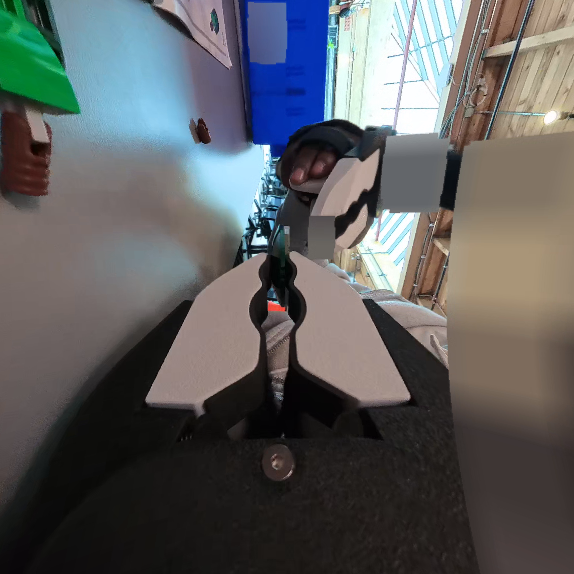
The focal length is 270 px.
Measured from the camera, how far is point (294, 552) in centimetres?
4.2

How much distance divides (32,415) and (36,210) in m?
0.046

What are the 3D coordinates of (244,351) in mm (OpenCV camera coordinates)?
(-12, 18, 77)

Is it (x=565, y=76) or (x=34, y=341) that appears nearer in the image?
(x=34, y=341)

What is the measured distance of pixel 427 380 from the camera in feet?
0.231

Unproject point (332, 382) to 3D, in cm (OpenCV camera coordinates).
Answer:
(1.1, 2.4, 6.9)

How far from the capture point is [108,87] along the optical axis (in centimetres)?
8.5

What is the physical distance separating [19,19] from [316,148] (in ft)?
0.586

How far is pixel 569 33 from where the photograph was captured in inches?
90.64

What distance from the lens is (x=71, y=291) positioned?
0.071 meters

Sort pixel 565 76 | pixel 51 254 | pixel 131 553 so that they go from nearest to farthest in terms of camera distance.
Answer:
pixel 131 553
pixel 51 254
pixel 565 76

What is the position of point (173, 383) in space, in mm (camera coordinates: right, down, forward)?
(-29, 24, 69)

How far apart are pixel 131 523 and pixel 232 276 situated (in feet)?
0.249

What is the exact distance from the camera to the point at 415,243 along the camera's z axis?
15.135 ft

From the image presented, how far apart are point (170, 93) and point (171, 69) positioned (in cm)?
1.5

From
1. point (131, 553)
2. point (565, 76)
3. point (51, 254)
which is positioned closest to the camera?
point (131, 553)

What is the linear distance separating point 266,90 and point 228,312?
38.4 cm

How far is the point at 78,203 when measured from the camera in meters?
0.073

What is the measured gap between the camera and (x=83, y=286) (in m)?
0.075

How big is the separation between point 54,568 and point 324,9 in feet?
1.533

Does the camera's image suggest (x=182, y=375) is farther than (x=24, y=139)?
Yes

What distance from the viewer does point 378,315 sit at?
90mm

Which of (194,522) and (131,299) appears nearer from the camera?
(194,522)
